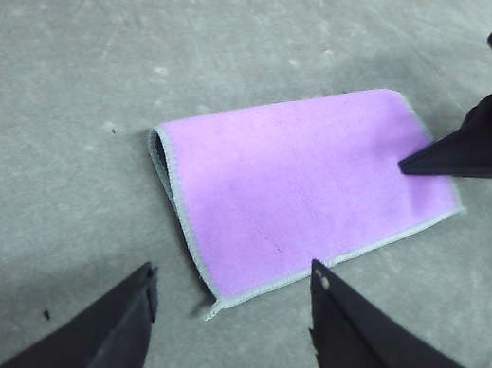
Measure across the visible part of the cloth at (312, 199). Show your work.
Real size ≈ 12.8 cm
Edge pixels: (278, 103), (335, 262)
Size in the image = sqrt((335 - 278)^2 + (262 - 103)^2) = 169 px
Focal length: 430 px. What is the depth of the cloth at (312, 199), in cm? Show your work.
Distance from the camera = focal length * real size / size in the image = 430 * 12.8 / 169 = 32.6 cm
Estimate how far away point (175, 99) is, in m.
0.33
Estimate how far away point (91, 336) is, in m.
0.09
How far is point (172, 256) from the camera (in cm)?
27.1
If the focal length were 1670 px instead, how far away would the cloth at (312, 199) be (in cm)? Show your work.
Distance from the camera = focal length * real size / size in the image = 1670 * 12.8 / 169 = 126.5 cm
